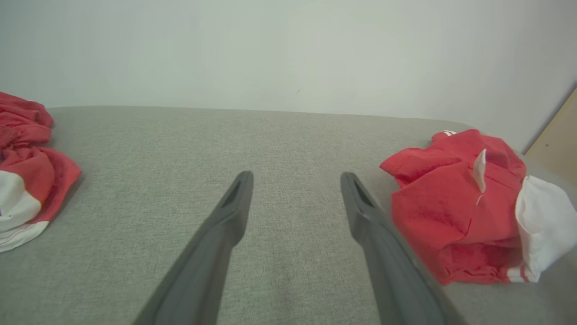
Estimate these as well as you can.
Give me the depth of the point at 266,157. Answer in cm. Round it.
29
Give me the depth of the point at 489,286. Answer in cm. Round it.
20
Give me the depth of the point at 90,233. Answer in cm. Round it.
18
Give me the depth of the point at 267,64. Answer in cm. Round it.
58
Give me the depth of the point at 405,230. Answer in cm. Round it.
20
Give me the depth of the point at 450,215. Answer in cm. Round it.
18
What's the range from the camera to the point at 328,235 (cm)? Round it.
21
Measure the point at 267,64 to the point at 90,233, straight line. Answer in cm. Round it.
54
